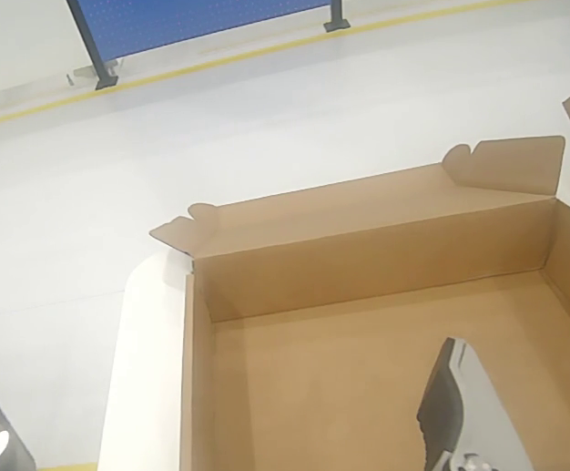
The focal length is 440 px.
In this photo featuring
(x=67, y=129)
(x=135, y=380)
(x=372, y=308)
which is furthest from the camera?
(x=67, y=129)

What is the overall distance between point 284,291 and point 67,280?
1.44 m

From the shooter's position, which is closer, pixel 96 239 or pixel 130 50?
pixel 96 239

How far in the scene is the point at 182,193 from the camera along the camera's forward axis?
1.90 m

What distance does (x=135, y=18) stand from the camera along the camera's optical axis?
2.86 metres

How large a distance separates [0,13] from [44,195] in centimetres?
140.1

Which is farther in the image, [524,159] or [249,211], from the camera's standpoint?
[249,211]

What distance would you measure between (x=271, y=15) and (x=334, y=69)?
2.316 feet

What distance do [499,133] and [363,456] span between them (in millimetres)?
1894

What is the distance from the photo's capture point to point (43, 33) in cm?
278.4

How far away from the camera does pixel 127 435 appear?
0.32 m

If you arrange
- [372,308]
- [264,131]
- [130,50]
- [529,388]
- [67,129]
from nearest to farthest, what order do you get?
[529,388]
[372,308]
[264,131]
[67,129]
[130,50]

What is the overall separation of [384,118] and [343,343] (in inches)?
74.69

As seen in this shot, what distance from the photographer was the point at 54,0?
2688mm

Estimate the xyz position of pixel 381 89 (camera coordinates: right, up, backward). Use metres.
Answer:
(0.463, 0.694, -2.343)

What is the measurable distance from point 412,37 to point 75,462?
2.75 meters

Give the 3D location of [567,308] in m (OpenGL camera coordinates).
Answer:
(0.232, -0.060, -0.374)

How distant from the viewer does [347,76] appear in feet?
8.25

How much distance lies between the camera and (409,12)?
308.2 centimetres

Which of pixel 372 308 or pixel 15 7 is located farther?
pixel 15 7

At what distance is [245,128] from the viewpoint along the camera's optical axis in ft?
7.35

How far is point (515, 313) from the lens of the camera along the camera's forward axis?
378mm

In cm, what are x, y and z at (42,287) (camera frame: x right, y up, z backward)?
(-92.5, -18.4, -156.4)
